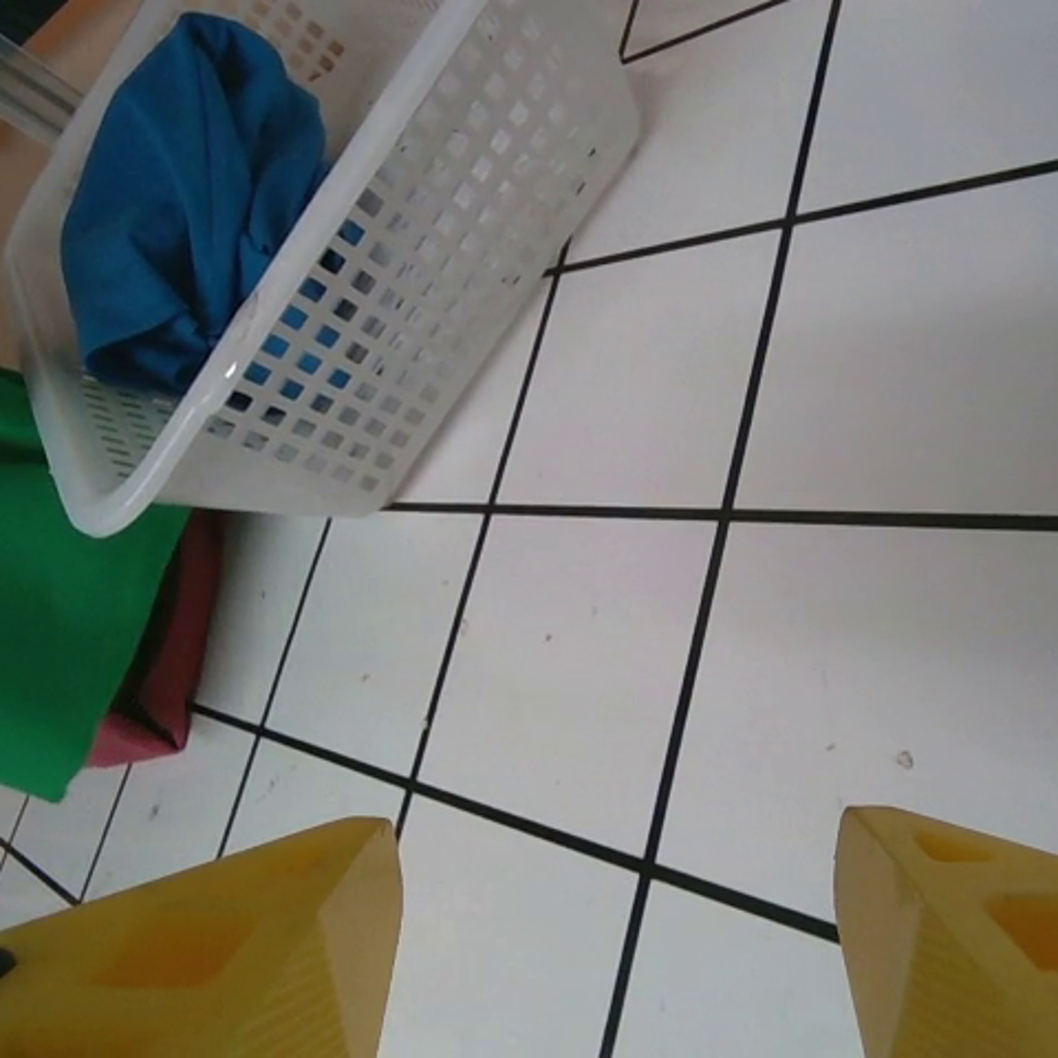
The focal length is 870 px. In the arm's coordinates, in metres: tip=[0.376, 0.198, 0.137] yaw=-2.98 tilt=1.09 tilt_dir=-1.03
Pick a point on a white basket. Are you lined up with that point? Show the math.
White basket: at (479, 115)
Where the gripper would land if it went straight down: (963, 929)
Offset right in the picture ≈ -0.071 m
Offset up in the picture ≈ 0.226 m
Picture right, in the arm's axes = (cos(yaw), sin(yaw)) = (cos(-2.98), sin(-2.98)) = (-0.987, -0.161)
Picture up, in the arm's axes = (-sin(yaw), cos(yaw)) = (0.161, -0.987)
Move = offset right × picture right + offset up × picture up = -0.071 × (-0.987, -0.161) + 0.226 × (0.161, -0.987) = (0.106, -0.212) m
Goal = tip + move = (0.376, 0.198) + (0.106, -0.212) = (0.482, -0.014) m
Distance to move = √(0.106² + (-0.212)²) = 0.237 m
Lined up (within 0.02 m)? 0.237 ≥ 0.02, so no
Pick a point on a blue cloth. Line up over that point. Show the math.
Blue cloth: at (206, 166)
Where the gripper would land if it went straight down: (963, 929)
Offset right in the picture ≈ -0.227 m
Offset up in the picture ≈ 0.312 m
Picture right, in the arm's axes = (cos(yaw), sin(yaw)) = (cos(-2.98), sin(-2.98)) = (-0.987, -0.161)
Picture up, in the arm's axes = (-sin(yaw), cos(yaw)) = (0.161, -0.987)
Move = offset right × picture right + offset up × picture up = -0.227 × (-0.987, -0.161) + 0.312 × (0.161, -0.987) = (0.274, -0.271) m
Goal = tip + move = (0.376, 0.198) + (0.274, -0.271) = (0.650, -0.073) m
Distance to move = √(0.274² + (-0.271)²) = 0.385 m
Lined up before the move (within 0.02 m)? 0.385 ≥ 0.02, so no
